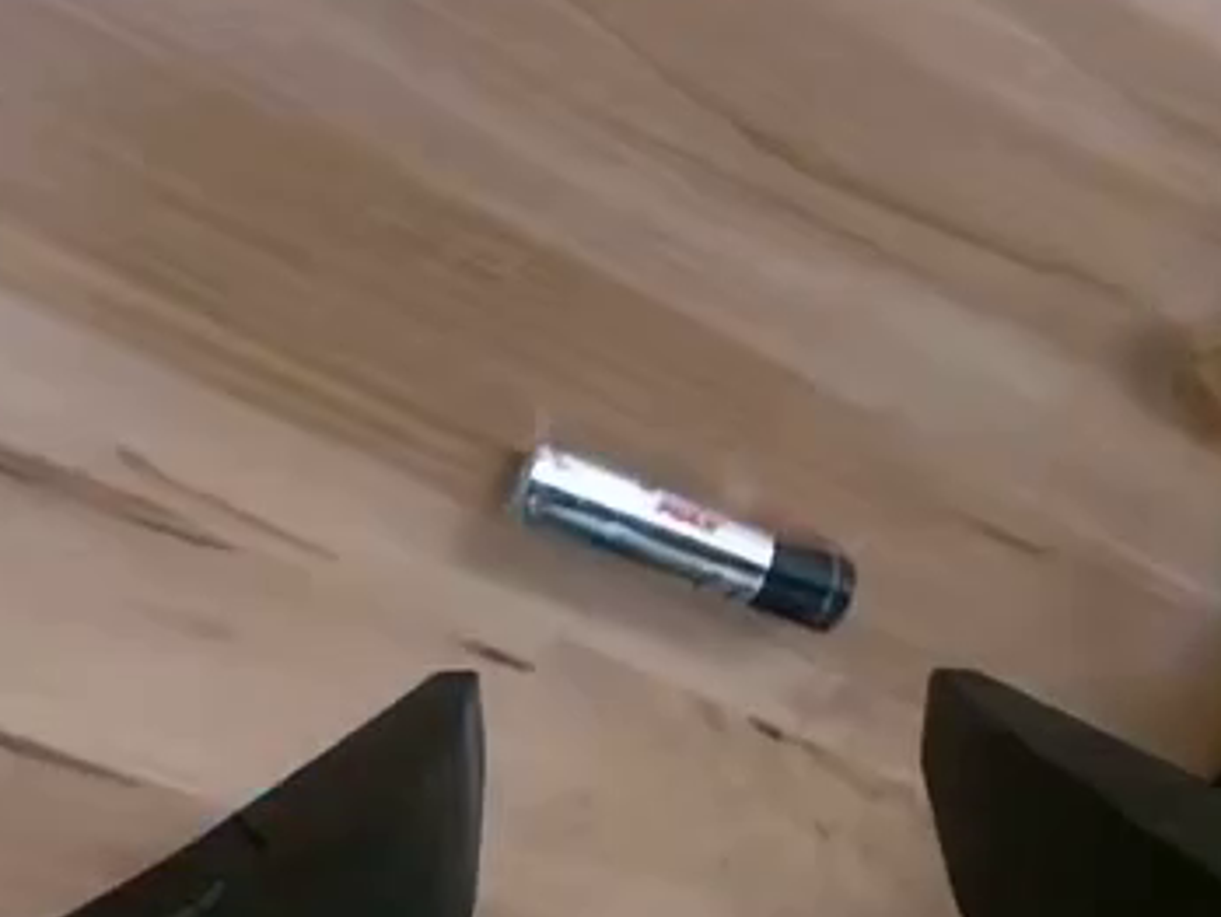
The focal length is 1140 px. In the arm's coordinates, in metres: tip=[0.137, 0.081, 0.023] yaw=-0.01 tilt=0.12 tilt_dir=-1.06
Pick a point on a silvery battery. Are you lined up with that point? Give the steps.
Silvery battery: at (676, 540)
Spot straight below the gripper: (687, 568)
Offset right in the image ~ -0.001 m
Offset up in the image ~ 0.004 m
Image right, in the arm's axes = (cos(yaw), sin(yaw)) = (cos(-0.01), sin(-0.01)) = (1.000, -0.010)
Image up, in the arm's axes = (-sin(yaw), cos(yaw)) = (0.010, 1.000)
Move = offset right * image right + offset up * image up = -0.001 * (1.000, -0.010) + 0.004 * (0.010, 1.000) = (-0.001, 0.004) m
Target = tip + move = (0.137, 0.081) + (-0.001, 0.004) = (0.136, 0.085) m
Distance to move = sqrt((-0.001)**2 + 0.004**2) = 0.004 m
Lined up (within 0.02 m)? 0.004 < 0.02, so yes
